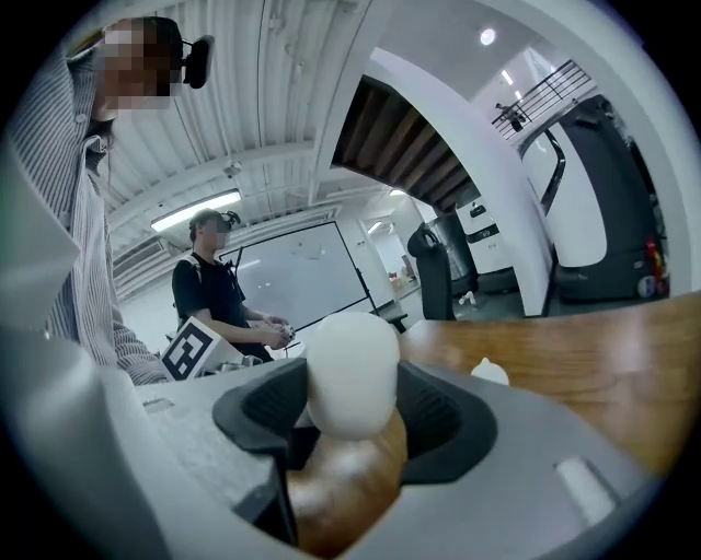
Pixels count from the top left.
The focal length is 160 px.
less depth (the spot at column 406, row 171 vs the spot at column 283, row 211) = spot at column 406, row 171
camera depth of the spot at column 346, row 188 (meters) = 3.0
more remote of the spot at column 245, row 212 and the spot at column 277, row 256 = spot at column 245, row 212
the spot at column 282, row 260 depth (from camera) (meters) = 1.4
